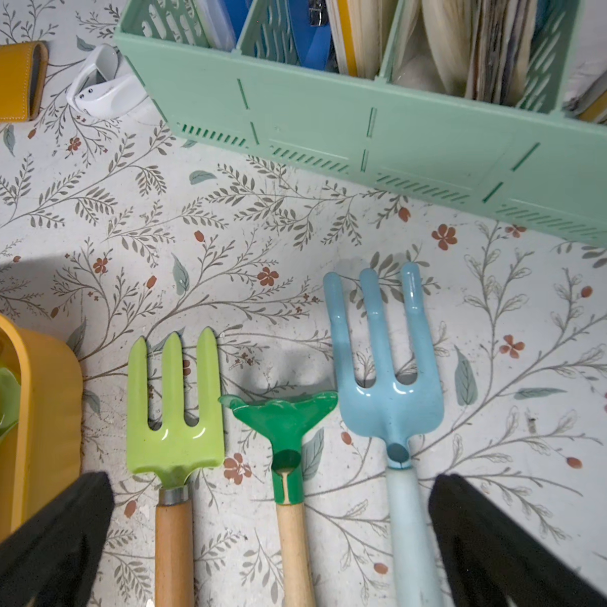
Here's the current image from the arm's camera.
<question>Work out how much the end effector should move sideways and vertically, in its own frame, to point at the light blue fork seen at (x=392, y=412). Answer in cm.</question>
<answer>7.4 cm to the right, 7.1 cm down</answer>
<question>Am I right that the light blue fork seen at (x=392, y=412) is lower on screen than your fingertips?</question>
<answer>no</answer>
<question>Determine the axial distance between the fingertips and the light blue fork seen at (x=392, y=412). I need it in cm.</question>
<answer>10.3 cm</answer>
